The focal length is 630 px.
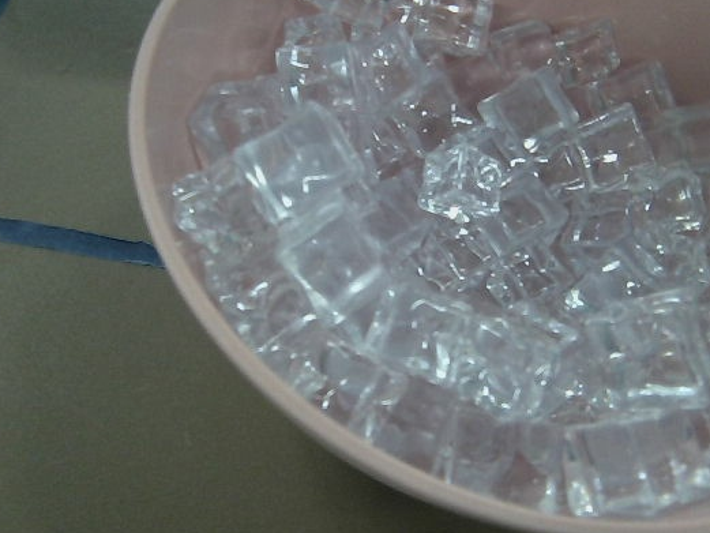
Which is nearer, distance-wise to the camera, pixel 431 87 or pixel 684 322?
pixel 684 322

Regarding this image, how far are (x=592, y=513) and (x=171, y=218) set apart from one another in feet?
0.363

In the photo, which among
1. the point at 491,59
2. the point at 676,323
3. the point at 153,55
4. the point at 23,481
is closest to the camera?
the point at 153,55

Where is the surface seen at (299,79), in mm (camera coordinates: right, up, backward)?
(-17, 56, -189)

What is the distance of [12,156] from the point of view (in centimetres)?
24.7

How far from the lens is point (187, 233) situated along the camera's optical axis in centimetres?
14.5

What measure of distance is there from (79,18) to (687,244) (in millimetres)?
266

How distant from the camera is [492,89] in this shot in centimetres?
22.4

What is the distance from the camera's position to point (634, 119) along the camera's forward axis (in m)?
0.211

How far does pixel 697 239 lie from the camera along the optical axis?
19.5 centimetres

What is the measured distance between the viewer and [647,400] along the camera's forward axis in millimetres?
161

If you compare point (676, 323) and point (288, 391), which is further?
point (676, 323)

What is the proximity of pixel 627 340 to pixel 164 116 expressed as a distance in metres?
0.132

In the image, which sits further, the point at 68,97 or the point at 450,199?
the point at 68,97

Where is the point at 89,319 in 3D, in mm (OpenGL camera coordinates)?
(-91, -18, -220)

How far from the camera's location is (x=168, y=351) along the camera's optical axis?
21.8 centimetres

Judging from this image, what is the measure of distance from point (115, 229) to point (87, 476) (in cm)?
8.8

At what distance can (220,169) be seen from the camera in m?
0.156

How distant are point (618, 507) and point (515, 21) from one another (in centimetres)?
17.4

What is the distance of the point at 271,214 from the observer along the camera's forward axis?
0.159 metres

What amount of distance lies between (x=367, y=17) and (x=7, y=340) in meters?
0.160

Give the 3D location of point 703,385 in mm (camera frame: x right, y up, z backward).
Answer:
(91, -31, -164)

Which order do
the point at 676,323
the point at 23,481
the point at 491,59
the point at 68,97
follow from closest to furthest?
1. the point at 676,323
2. the point at 23,481
3. the point at 491,59
4. the point at 68,97
